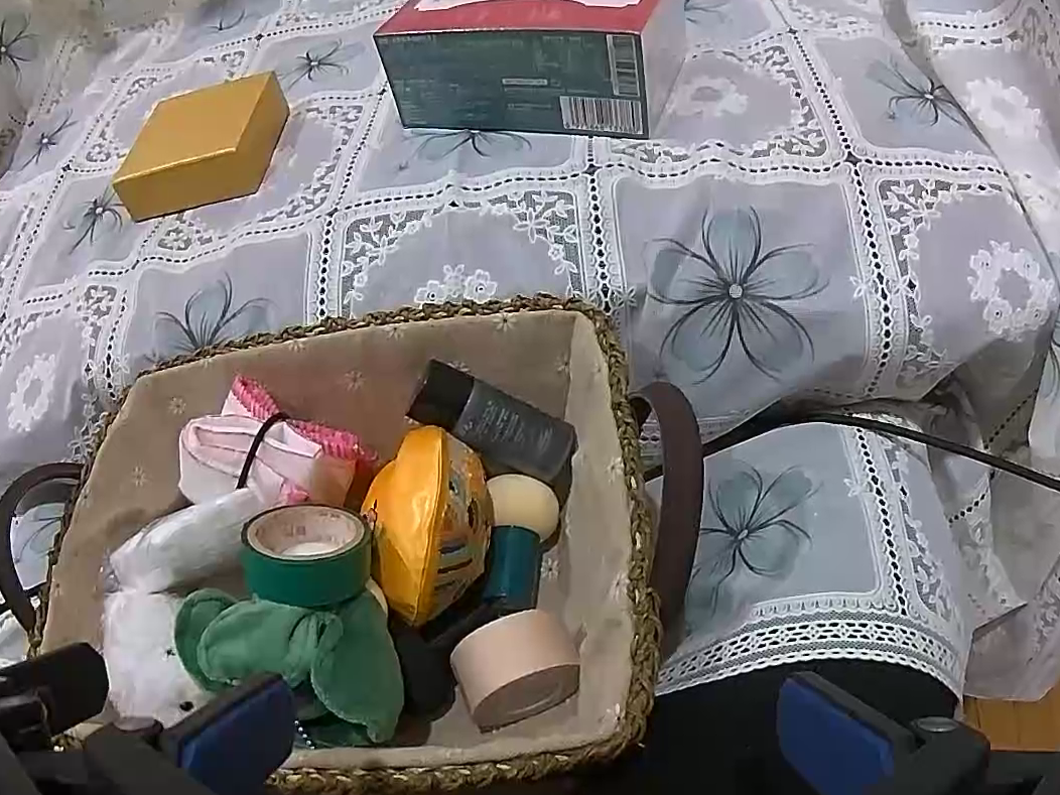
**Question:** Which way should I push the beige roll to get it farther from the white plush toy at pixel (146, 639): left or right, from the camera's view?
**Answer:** right

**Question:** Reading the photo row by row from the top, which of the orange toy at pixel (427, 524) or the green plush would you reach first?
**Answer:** the orange toy

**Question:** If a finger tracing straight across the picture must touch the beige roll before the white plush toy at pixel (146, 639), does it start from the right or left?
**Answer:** right

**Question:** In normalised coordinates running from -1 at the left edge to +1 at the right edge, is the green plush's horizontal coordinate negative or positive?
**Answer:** negative

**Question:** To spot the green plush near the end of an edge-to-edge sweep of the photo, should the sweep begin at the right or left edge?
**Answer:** right

